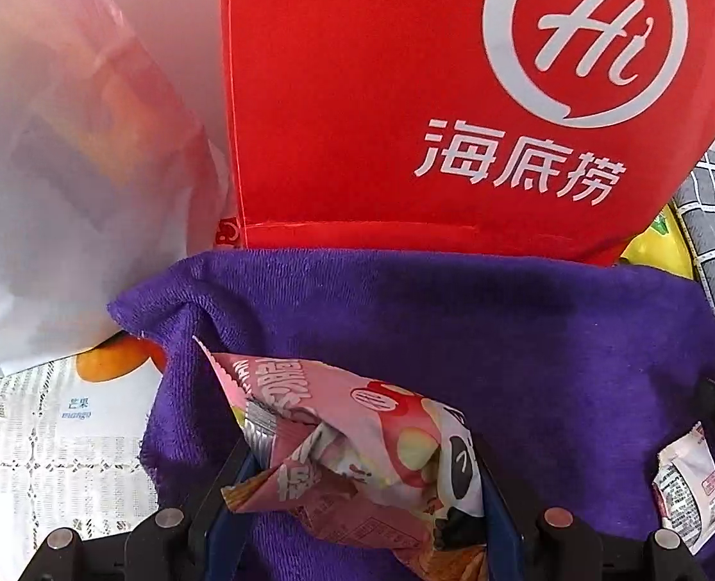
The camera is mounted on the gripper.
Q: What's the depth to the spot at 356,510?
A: 0.084 metres
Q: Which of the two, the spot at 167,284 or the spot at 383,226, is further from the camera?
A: the spot at 383,226
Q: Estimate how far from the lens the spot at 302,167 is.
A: 0.134 metres
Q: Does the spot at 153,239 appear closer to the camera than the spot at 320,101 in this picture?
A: no
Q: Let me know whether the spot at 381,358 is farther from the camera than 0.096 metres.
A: yes
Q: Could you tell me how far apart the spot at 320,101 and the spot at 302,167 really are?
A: 0.027 metres
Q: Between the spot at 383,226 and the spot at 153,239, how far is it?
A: 0.095 metres
